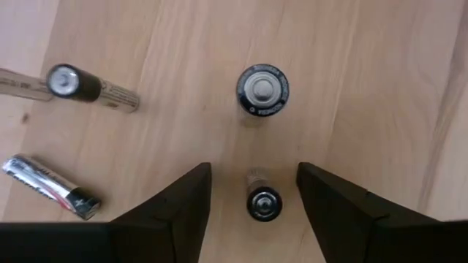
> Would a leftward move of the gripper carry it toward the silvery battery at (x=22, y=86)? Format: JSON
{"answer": true}
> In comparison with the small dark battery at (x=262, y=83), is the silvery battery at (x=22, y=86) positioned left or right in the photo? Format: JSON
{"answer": "left"}
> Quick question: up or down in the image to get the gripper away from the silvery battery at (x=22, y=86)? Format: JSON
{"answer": "down"}
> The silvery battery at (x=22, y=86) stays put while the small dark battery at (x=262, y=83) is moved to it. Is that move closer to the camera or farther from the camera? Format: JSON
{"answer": "farther"}
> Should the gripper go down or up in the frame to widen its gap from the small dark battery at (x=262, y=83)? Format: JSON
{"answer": "down"}
